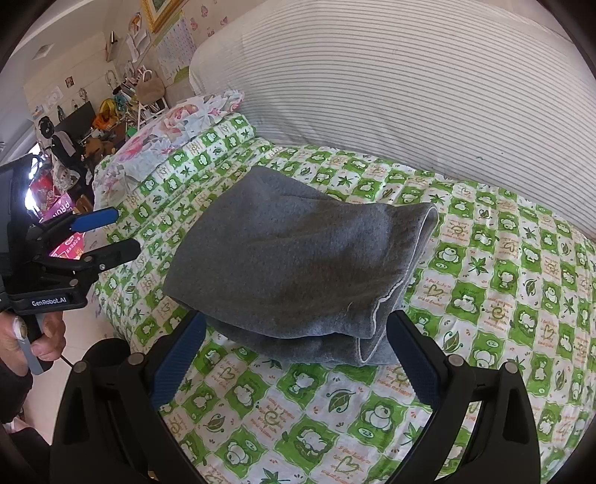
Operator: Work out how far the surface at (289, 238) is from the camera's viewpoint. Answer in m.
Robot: Roughly 0.248 m.
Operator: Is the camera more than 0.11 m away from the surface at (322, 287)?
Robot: Yes.
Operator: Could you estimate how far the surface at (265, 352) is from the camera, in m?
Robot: Roughly 0.193 m.
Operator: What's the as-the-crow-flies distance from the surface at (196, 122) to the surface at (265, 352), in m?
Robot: Roughly 0.504 m.
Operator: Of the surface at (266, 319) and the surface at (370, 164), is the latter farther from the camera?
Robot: Yes.
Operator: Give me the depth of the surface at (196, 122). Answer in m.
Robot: Roughly 0.446 m.
